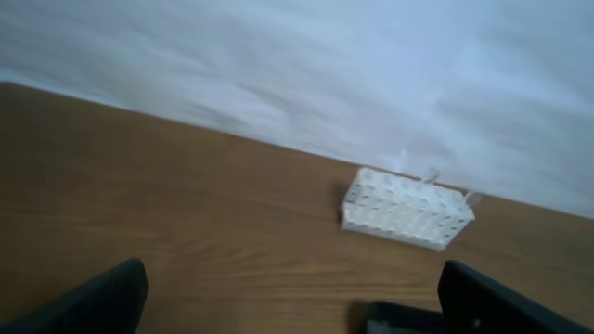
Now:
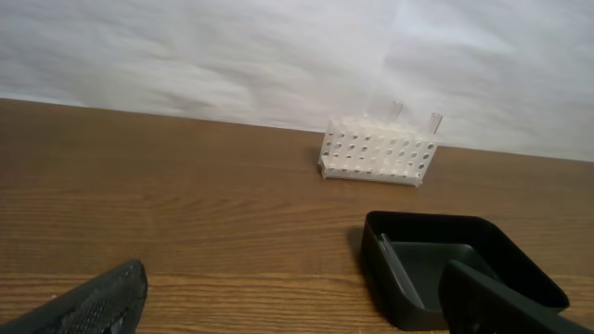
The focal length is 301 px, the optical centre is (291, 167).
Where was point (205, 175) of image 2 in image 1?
[224, 214]
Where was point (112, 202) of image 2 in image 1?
[133, 240]
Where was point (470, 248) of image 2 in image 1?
out of view
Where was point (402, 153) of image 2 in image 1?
[428, 222]
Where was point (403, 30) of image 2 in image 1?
[463, 75]
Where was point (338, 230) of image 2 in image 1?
[340, 302]
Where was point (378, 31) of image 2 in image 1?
[434, 73]
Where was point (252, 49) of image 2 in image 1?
[293, 76]
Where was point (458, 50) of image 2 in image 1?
[525, 102]
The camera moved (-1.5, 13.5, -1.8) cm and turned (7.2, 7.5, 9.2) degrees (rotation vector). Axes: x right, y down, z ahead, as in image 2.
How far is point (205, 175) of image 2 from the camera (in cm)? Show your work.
Same point in image 1: (224, 214)
Lens distortion: small
Without the rotation = (224, 214) rotated by (-7.2, -7.5, -9.2) degrees = (191, 270)
Parallax in y = 270 - 175 = 95 px
Pixels from centre = 270 - 167 = 103 px
Depth = (focal length * move down - pixels from centre * move ahead) / parallax = (301 * 13.5 - 103 * (-1.8)) / 95 = (4063.5 - (-185.4)) / 95 = 4248.9 / 95 = 44.7 cm
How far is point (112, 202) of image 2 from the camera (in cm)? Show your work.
Same point in image 1: (133, 240)
Lens distortion: small
Without the rotation = (133, 240) rotated by (-7.2, -7.5, -9.2) degrees = (89, 321)
Parallax in y = 321 - 202 = 119 px
Pixels from centre = 321 - 167 = 154 px
Depth = (focal length * move down - pixels from centre * move ahead) / parallax = (301 * 13.5 - 154 * (-1.8)) / 119 = (4063.5 - (-277.2)) / 119 = 4340.7 / 119 = 36.5 cm
